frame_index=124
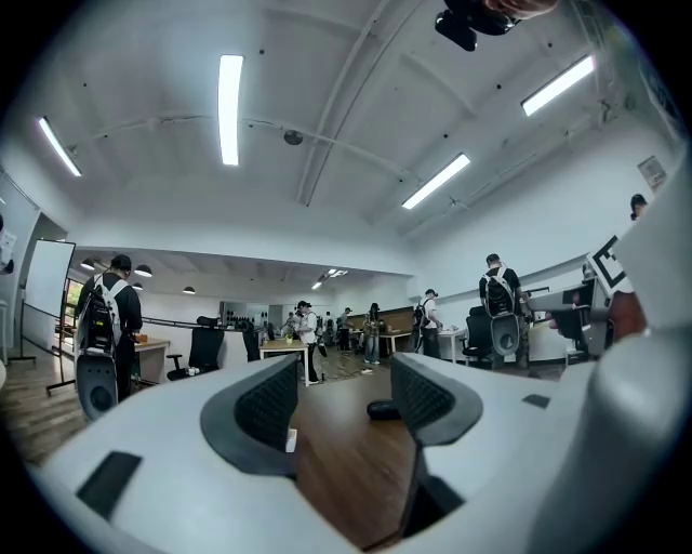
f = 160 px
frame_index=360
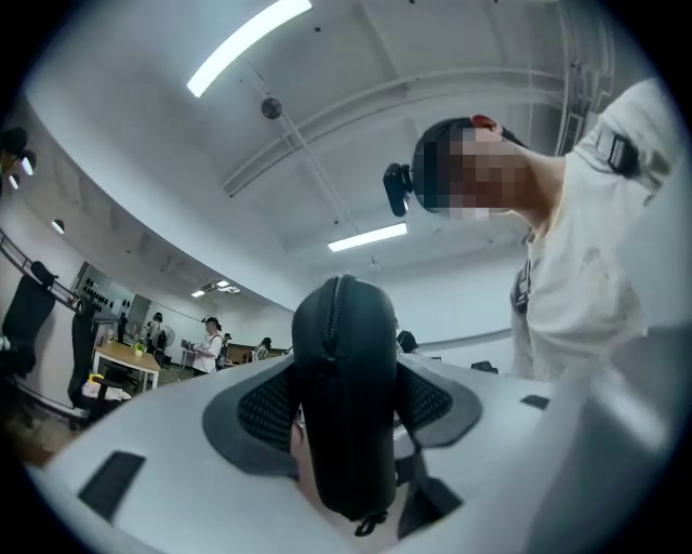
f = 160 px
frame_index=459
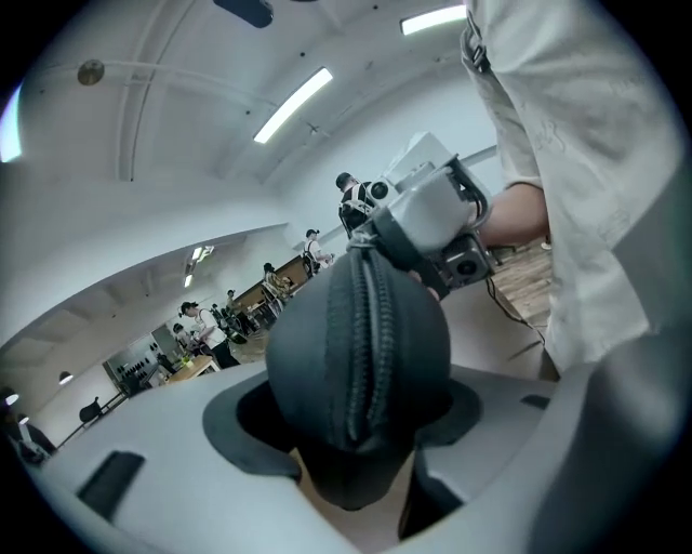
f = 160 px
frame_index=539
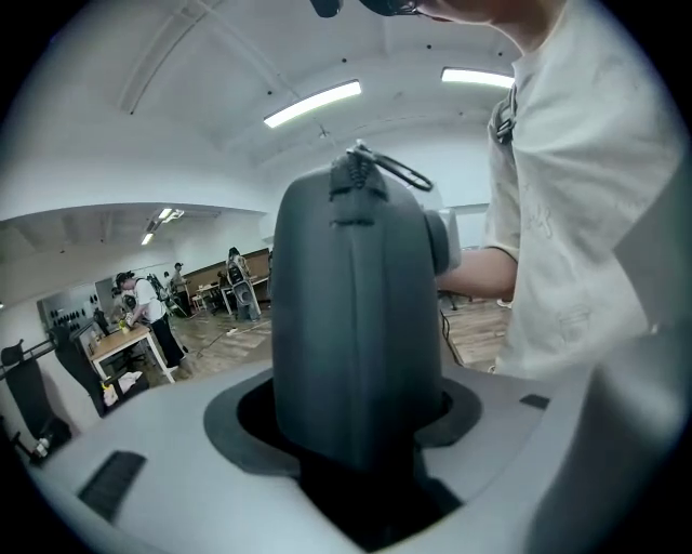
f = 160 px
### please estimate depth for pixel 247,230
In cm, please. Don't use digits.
Three hundred sixty-four centimetres

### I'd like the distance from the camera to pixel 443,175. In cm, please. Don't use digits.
Two hundred forty-two centimetres

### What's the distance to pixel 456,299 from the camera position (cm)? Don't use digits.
Two hundred twenty-seven centimetres

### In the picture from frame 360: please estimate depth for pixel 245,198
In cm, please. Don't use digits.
Two hundred thirty-two centimetres

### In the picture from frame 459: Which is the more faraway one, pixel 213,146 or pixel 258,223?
Pixel 258,223

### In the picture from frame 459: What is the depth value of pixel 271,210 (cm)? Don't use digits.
Three hundred eleven centimetres

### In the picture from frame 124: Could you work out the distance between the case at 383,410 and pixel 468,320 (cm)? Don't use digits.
Three hundred twelve centimetres

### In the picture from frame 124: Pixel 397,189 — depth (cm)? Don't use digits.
Two hundred eighty-five centimetres

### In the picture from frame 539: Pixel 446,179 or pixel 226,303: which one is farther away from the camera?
Pixel 226,303

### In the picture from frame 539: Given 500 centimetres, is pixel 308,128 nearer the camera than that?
Yes

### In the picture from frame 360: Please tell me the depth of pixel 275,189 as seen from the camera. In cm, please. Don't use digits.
Two hundred thirty-three centimetres

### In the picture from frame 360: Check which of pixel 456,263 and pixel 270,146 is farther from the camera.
Pixel 456,263

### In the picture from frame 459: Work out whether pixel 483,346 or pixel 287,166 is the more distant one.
Pixel 287,166

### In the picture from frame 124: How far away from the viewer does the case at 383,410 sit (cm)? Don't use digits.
Forty-four centimetres

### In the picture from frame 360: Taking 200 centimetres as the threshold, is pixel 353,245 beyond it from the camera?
Yes

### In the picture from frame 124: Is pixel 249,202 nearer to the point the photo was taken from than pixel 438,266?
Yes

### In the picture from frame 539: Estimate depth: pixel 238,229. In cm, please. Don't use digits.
Three hundred sixty-nine centimetres

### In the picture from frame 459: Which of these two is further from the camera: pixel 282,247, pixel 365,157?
Pixel 282,247

